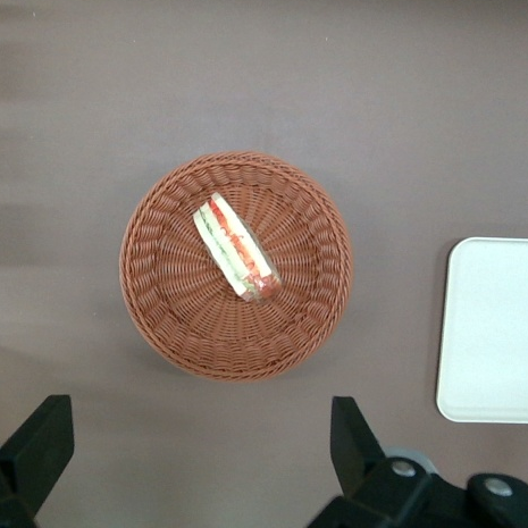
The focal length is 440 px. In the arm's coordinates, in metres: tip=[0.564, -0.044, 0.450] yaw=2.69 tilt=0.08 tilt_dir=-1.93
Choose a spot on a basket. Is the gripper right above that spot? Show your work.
Basket: at (154, 267)
Spot straight below the gripper: (228, 283)
Gap right in the image ≈ -0.101 m
Gap up in the image ≈ 0.008 m
Image right, in the arm's axes = (cos(yaw), sin(yaw)) = (cos(2.69), sin(2.69)) = (-0.900, 0.436)
Image up, in the arm's axes = (-sin(yaw), cos(yaw)) = (-0.436, -0.900)
Move = gap right × image right + gap up × image up = -0.101 × (-0.900, 0.436) + 0.008 × (-0.436, -0.900) = (0.087, -0.051) m
Target = tip + move = (0.564, -0.044) + (0.087, -0.051) = (0.651, -0.095) m
Length of the move = √(0.087² + (-0.051)²) = 0.101 m
Lined up (within 0.02 m)? 0.101 ≥ 0.02, so no
